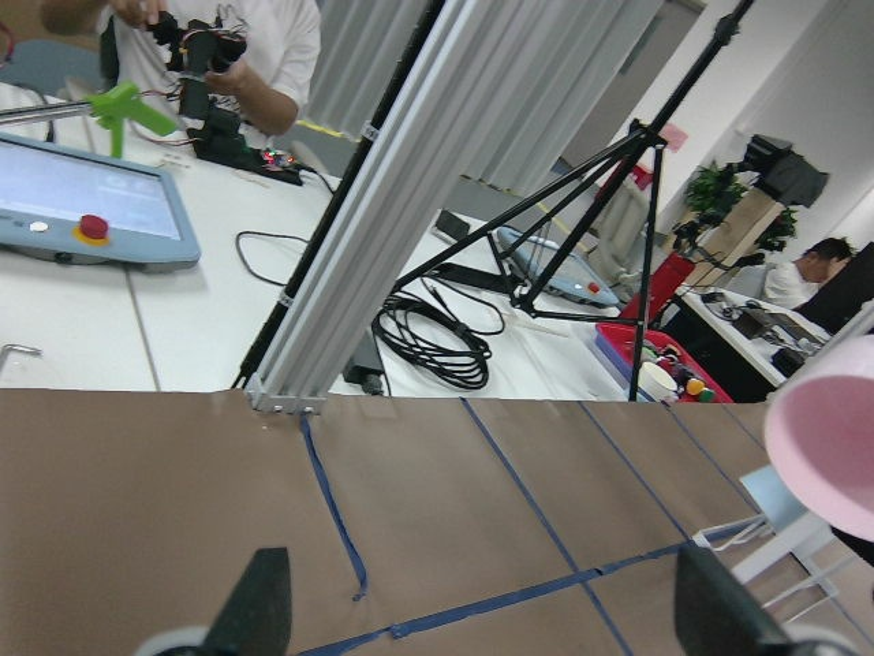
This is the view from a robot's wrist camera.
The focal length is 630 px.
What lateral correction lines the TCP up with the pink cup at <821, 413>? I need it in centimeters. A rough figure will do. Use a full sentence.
Centering the tool tip on the pink cup at <821, 413> calls for a sideways translation of 20 centimeters right.
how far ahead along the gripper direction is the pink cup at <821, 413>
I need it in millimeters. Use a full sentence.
Projected onto the approach axis, the distance from the fingertips to the pink cup at <821, 413> comes to 198 millimeters.
